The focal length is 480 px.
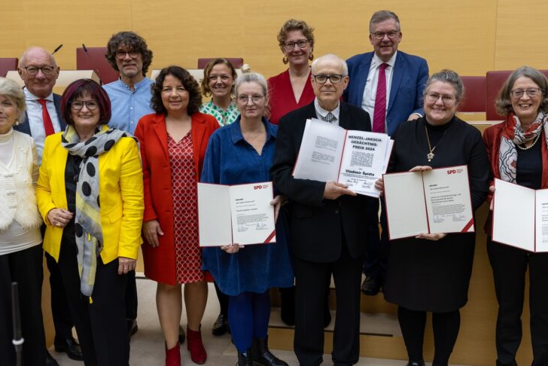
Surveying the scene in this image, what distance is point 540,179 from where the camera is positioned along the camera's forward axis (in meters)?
2.02

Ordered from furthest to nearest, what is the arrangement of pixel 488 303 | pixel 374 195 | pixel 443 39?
pixel 443 39 > pixel 488 303 > pixel 374 195

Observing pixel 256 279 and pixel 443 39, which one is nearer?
pixel 256 279

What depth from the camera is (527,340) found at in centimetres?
247

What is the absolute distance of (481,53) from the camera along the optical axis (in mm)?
5327

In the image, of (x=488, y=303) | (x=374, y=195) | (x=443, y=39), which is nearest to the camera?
(x=374, y=195)

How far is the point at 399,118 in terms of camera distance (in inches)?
105

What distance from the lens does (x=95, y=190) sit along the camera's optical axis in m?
2.32

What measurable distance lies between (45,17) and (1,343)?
541 cm

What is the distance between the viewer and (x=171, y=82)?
8.03 feet

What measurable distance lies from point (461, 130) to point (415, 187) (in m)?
0.35

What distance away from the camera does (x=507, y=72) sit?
12.6 ft

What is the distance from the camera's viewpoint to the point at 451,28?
17.7 feet

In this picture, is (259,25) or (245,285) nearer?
(245,285)

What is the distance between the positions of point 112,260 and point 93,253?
3.6 inches

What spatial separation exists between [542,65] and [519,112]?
386 centimetres

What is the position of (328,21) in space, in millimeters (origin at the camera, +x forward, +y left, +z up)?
(5763, -668, 1960)

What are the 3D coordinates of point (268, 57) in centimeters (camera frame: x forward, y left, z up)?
(604, 6, 158)

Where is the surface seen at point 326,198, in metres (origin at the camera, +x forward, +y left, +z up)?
(2.19, -0.24, -0.07)

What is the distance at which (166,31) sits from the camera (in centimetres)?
627

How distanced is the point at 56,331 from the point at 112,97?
143 cm

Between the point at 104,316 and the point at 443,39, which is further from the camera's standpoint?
the point at 443,39

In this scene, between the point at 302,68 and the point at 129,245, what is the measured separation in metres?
1.34
